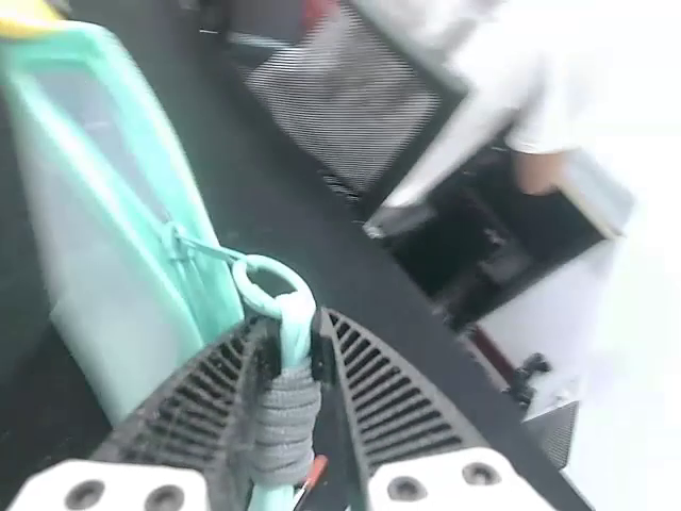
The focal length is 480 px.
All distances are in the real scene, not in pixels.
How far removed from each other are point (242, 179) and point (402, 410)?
17.48 inches

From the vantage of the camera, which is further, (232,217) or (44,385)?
(232,217)

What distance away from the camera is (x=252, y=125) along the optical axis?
580 millimetres

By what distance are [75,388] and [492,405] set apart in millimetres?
388

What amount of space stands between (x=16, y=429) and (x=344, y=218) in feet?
1.233

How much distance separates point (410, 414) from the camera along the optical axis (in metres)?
0.086

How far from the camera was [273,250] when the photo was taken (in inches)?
18.30

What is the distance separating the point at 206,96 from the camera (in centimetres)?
56.6

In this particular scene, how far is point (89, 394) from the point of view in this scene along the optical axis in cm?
29.7

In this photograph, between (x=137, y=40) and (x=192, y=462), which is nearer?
(x=192, y=462)

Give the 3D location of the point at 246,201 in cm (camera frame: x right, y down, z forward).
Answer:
(-8.7, -4.8, 48.7)

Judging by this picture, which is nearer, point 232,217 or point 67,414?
point 67,414

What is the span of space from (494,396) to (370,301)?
0.544 ft

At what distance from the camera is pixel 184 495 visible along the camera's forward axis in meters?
0.066

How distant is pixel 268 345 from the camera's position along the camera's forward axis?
11.0 cm

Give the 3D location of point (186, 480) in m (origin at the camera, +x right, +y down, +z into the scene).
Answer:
(-0.020, 0.032, 0.067)

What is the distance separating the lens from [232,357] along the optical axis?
10.3cm

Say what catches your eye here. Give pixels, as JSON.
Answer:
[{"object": "zip pull ring", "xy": [272, 287]}]
